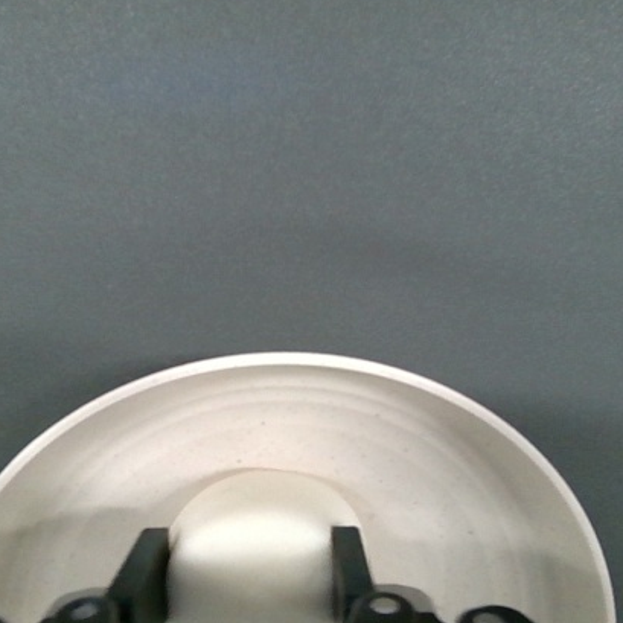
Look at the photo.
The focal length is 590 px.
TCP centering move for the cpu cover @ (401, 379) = not in view
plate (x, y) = (468, 462)
